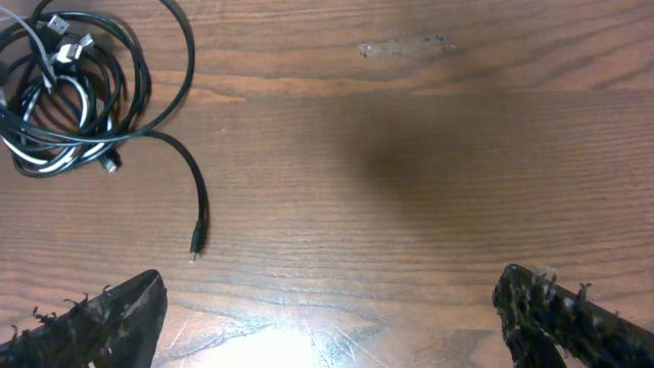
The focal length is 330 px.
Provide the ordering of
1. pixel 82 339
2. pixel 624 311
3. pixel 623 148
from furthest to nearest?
pixel 623 148 > pixel 624 311 > pixel 82 339

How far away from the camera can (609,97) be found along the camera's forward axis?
25.8 centimetres

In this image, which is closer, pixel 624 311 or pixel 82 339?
pixel 82 339

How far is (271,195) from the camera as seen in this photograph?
0.877ft

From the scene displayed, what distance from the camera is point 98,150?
0.278 m

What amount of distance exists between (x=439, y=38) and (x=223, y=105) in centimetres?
19.5

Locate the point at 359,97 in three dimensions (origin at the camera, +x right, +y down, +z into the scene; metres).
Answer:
(0.029, -0.071, 0.277)

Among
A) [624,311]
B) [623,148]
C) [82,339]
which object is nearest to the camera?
[82,339]

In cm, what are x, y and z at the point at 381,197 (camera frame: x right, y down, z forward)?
(4.5, 1.2, 25.9)

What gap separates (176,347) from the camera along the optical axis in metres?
0.250

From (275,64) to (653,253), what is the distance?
32.0 centimetres

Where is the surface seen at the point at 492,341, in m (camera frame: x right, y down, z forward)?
(0.118, 0.112, 0.231)

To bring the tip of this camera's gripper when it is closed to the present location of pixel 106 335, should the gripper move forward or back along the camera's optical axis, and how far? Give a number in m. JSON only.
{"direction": "back", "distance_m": 0.024}

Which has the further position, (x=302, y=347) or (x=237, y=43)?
(x=237, y=43)

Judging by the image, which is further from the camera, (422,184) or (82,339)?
(422,184)

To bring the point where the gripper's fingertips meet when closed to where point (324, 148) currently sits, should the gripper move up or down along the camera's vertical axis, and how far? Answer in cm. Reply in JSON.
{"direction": "up", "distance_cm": 6.2}

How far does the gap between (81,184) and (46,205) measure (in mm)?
35

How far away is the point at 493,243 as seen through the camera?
0.244m

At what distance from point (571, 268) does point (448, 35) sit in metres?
0.206

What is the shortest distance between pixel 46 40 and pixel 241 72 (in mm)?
167

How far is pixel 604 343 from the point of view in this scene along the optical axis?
0.198 ft

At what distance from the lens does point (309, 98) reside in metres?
0.281

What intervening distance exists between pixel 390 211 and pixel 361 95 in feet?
0.326

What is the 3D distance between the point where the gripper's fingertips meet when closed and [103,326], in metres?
0.053

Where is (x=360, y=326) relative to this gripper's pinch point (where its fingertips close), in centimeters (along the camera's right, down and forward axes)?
(2.7, 7.0, 14.6)

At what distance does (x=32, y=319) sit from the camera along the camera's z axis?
26.5 centimetres

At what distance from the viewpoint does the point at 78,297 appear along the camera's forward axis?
0.265 metres
